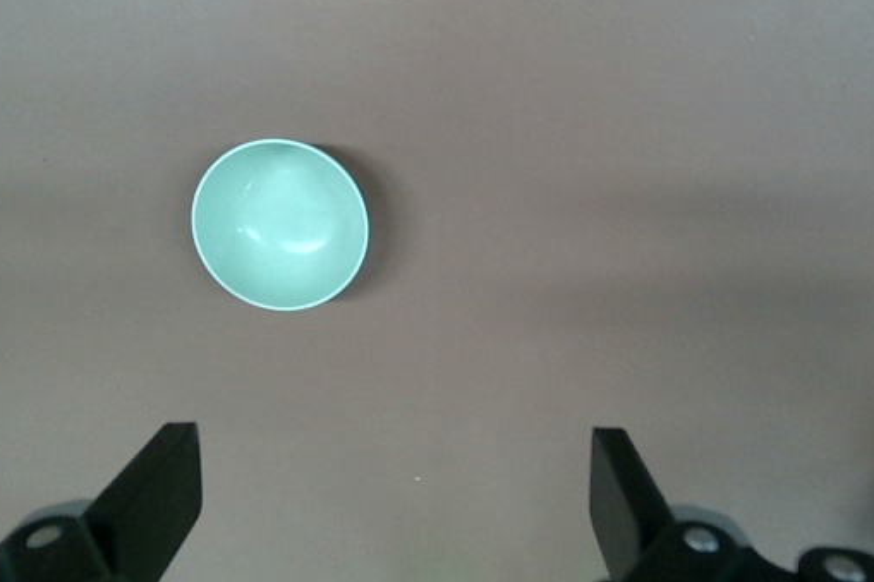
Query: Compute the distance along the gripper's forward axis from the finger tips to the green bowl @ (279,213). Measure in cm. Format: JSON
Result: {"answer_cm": 39.2}
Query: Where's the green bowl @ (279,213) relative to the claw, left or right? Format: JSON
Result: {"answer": "left"}
